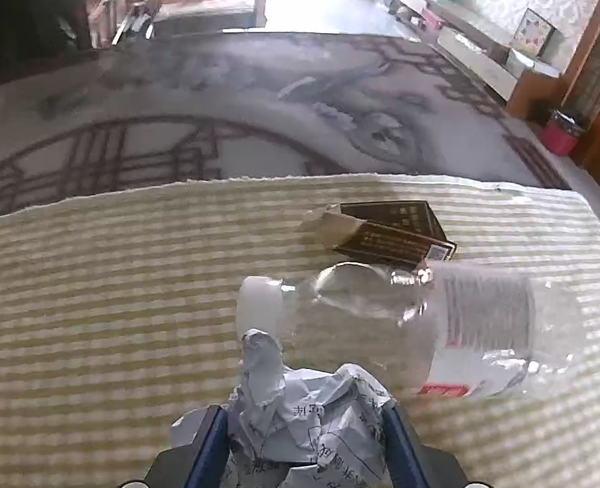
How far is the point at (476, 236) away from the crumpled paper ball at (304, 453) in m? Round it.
0.22 meters
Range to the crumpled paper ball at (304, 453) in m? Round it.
0.10 meters
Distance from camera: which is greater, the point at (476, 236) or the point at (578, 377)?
The point at (476, 236)
